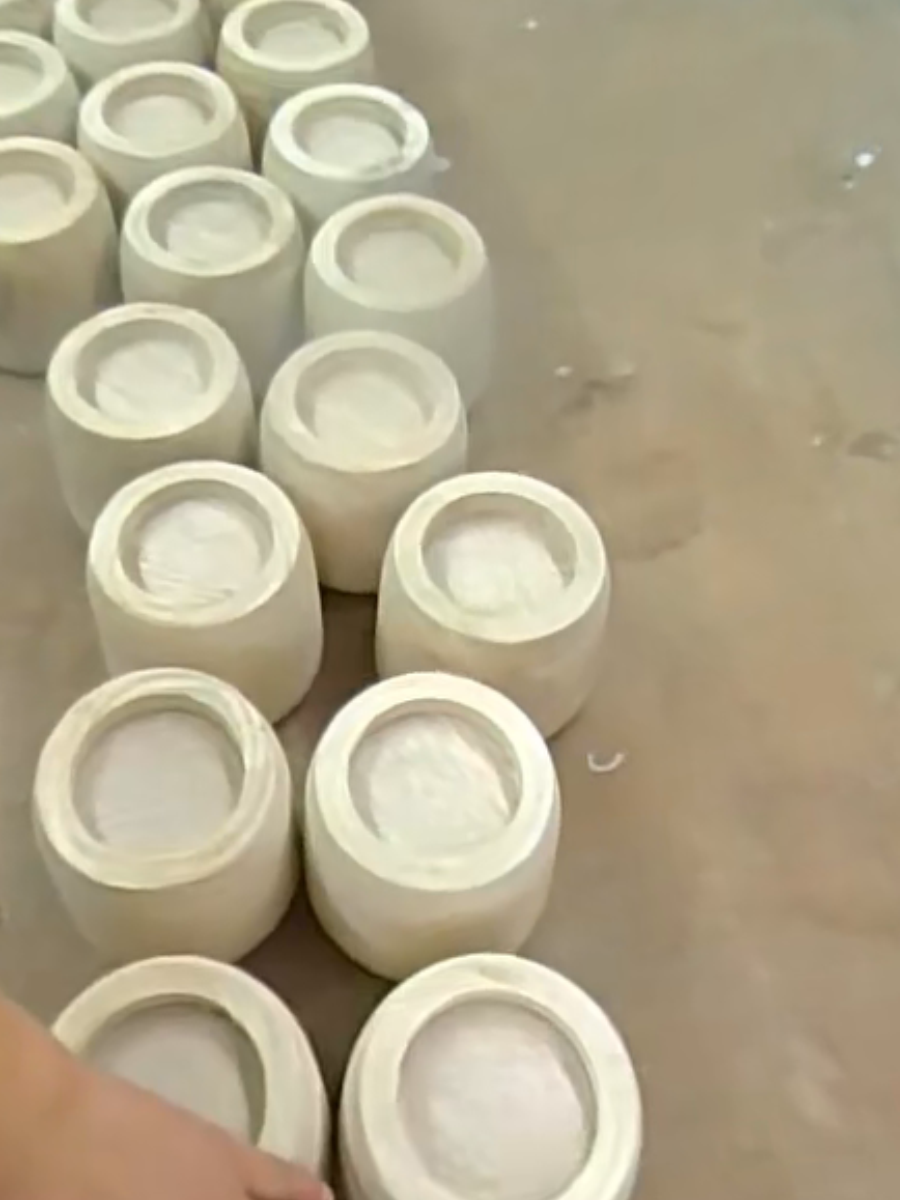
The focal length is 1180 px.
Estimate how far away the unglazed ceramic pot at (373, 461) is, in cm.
79.7
